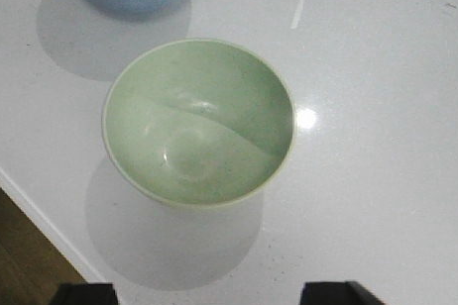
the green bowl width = 126 mm
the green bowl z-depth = 381 mm
